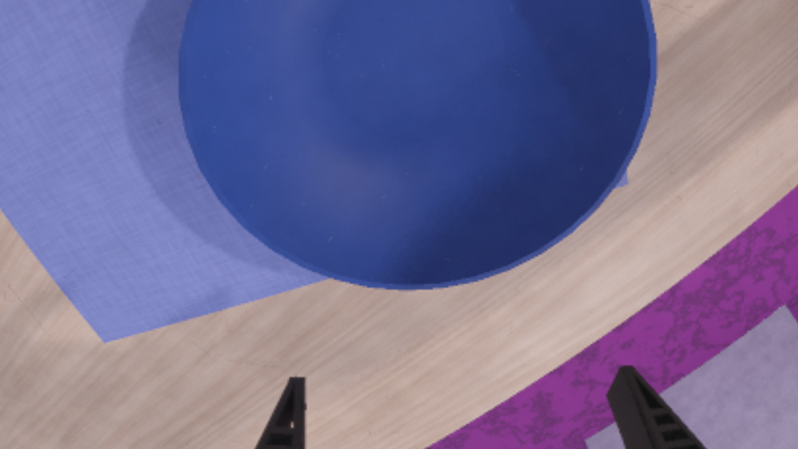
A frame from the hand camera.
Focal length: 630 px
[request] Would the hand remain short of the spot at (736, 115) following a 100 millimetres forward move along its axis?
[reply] Yes.
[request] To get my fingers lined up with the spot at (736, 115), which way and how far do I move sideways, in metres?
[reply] The arm's lateral step to align the jaws with the spot at (736, 115) is 0.168 metres right.
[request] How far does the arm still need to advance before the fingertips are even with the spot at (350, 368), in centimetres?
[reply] The approach depth from the fingertips to the spot at (350, 368) is about 14.8 centimetres.
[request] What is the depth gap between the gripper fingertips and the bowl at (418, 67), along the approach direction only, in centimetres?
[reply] Measured along the approach axis, the fingertips are short of the bowl at (418, 67) by 14.4 centimetres.
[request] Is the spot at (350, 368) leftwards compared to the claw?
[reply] Yes.
